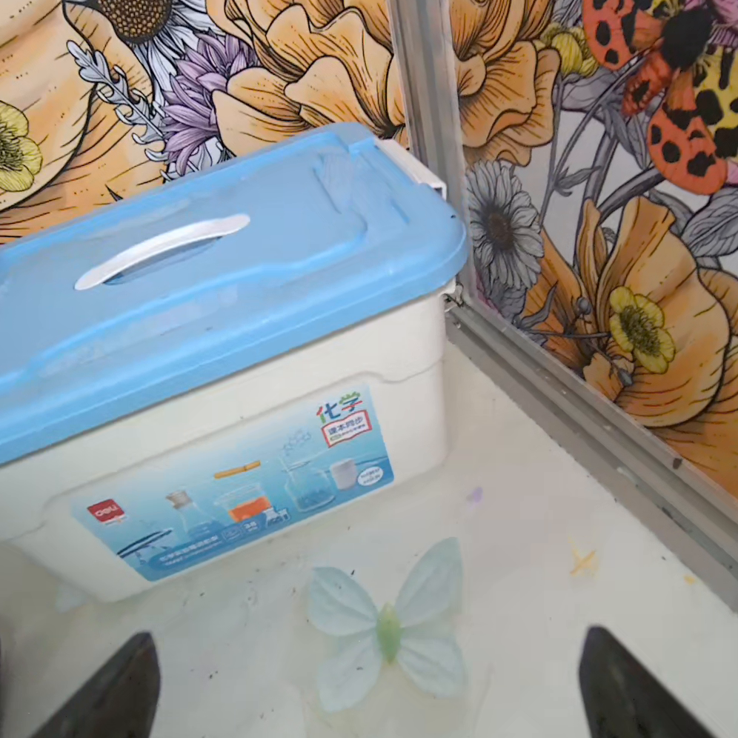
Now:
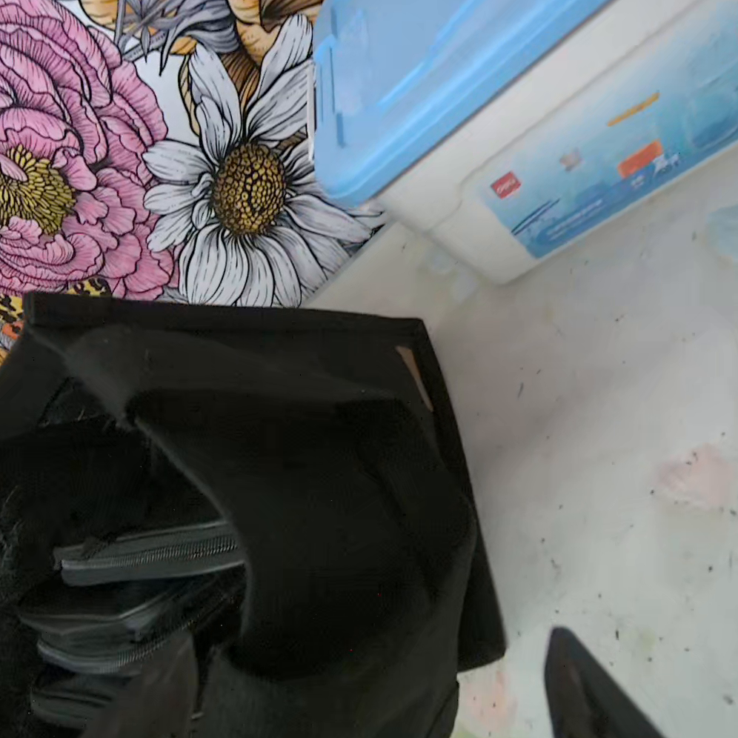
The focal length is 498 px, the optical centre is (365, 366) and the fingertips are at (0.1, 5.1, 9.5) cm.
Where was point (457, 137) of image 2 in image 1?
[28, 463]
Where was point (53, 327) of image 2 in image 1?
out of view
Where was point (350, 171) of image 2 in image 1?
out of view
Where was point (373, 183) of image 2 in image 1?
out of view
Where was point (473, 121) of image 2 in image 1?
[48, 453]
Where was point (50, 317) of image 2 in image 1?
out of view
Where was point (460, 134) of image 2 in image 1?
[31, 461]
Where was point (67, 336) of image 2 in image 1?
out of view
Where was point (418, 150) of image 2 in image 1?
out of view
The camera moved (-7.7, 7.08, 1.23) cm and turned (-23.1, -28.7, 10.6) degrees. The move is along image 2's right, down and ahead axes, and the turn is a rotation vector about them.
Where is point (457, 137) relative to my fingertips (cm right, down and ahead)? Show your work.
In image 1: (28, 463)
Lens distortion: small, but non-square pixels can throw off triangulation
Estimated depth: about 28.5 cm
Right of the camera: about 5.3 cm
Down from the camera: about -12.3 cm
From the fingertips = (right, down, depth) - fingertips = (5.3, -12.3, 28.5) - (0.1, 5.1, 9.5) = (5.2, -17.4, 19.0) cm
Between the fingers? no
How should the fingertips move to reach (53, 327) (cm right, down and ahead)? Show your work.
In image 1: out of view, so can't triangulate
Estimated depth: about 19.6 cm
Right of the camera = (x - centre x) * depth / focal length = (53 - 365) * 19.6 / 498 = -12.3 cm
Down from the camera = (y - centre y) * depth / focal length = (327 - 366) * 19.6 / 498 = -1.5 cm
From the fingertips = (right, down, depth) - fingertips = (-12.3, -1.5, 19.6) - (0.1, 5.1, 9.5) = (-12.4, -6.6, 10.1) cm
Between the fingers? no
